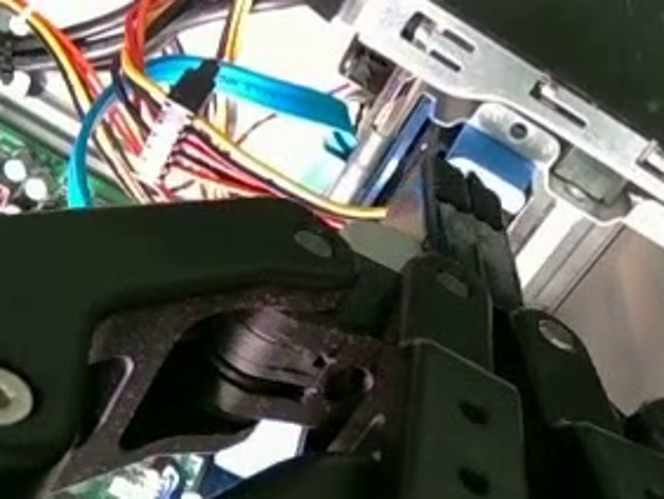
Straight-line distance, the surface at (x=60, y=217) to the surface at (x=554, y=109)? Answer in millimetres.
The distance is about 93 mm.

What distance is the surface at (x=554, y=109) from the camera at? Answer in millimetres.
Estimated at 159 mm.

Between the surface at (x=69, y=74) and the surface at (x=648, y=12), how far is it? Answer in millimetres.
Straight line: 178 mm.

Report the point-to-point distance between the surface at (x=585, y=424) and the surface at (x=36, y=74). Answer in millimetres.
Roughly 298 mm in a straight line.

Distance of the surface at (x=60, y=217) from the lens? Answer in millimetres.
That's 97 mm.

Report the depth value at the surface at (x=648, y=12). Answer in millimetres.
It's 144 mm away.

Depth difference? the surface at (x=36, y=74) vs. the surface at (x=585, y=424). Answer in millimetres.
Depth difference is 250 mm.

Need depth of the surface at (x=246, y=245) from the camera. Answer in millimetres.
108 mm from the camera.

